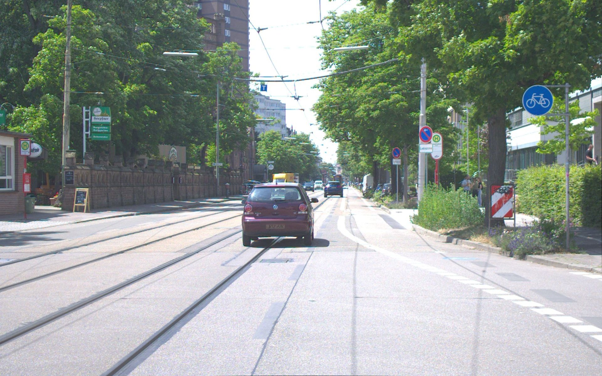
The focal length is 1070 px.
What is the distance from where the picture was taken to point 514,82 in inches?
840

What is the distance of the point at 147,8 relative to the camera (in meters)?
64.1

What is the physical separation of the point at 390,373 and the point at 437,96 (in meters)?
56.9

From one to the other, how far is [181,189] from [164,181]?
21.9 feet

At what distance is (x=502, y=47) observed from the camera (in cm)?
2148

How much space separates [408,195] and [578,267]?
50.3 meters

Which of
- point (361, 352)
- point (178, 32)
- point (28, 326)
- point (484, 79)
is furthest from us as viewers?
point (178, 32)

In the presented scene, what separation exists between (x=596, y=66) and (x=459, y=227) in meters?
10.8

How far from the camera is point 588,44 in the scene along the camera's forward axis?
69.4 feet

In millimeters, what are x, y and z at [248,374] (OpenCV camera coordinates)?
(-403, 1507, 8554)

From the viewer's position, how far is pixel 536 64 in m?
22.0

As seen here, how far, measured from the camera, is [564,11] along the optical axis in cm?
1987

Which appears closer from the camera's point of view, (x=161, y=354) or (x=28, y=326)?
(x=161, y=354)

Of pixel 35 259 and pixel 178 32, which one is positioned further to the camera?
pixel 178 32

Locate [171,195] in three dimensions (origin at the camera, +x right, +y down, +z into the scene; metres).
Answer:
(-8.84, 0.75, 74.64)

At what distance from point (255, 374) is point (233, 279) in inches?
342

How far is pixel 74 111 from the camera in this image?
5497 centimetres

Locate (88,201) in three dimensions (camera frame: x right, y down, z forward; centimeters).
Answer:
(-984, 79, 5017)

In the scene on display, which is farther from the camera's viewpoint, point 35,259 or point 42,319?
point 35,259

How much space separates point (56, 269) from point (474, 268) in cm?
743

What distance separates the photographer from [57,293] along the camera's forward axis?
14.8 metres

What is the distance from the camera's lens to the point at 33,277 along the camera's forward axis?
17.5 metres

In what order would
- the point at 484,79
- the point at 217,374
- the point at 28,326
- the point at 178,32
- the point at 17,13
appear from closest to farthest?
the point at 217,374
the point at 28,326
the point at 484,79
the point at 17,13
the point at 178,32
